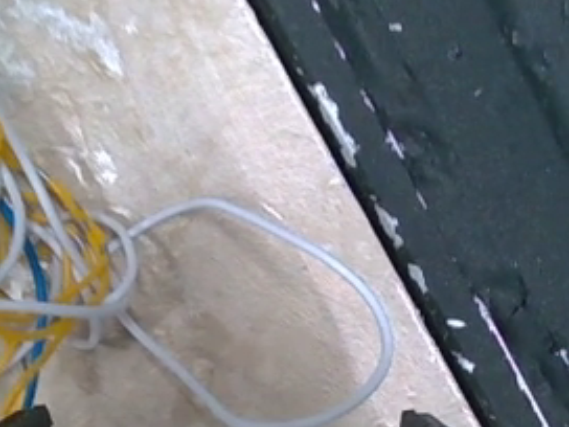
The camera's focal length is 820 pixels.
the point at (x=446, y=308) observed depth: 17.2 cm
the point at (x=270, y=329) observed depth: 17.1 cm
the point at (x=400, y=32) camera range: 16.8 cm
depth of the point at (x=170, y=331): 17.0 cm
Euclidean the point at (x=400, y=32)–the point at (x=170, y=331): 7.7 cm
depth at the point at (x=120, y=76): 16.7 cm
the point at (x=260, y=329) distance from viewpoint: 17.1 cm
